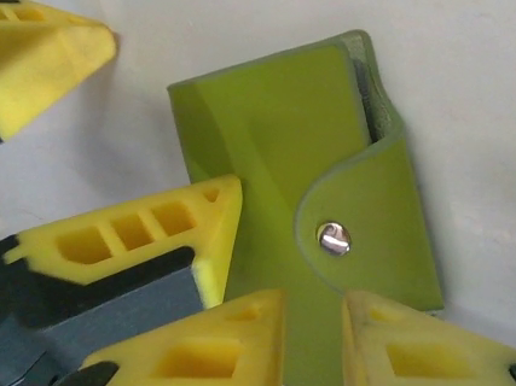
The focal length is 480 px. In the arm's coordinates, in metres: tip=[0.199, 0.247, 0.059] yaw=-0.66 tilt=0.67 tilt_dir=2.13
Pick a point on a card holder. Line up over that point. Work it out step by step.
Card holder: pixel (285, 142)
Where the gripper would land: (399, 243)
Gap right in the picture ≈ -0.035 m
Gap up in the picture ≈ 0.022 m
Picture right, in the arm's axes = (cos(yaw), sin(yaw)) = (cos(-0.66), sin(-0.66)) = (0.790, -0.613)
Picture up, in the arm's axes = (-sin(yaw), cos(yaw)) = (0.613, 0.790)
Move = gap right * picture right + gap up * picture up = -0.035 * (0.790, -0.613) + 0.022 * (0.613, 0.790) = (-0.014, 0.039) m
Target = tip + move = (0.199, 0.247) + (-0.014, 0.039) = (0.185, 0.286) m
Length of the move = sqrt((-0.014)^2 + 0.039^2) = 0.041 m
Already lined up (within 0.02 m)? 0.041 >= 0.02, so no
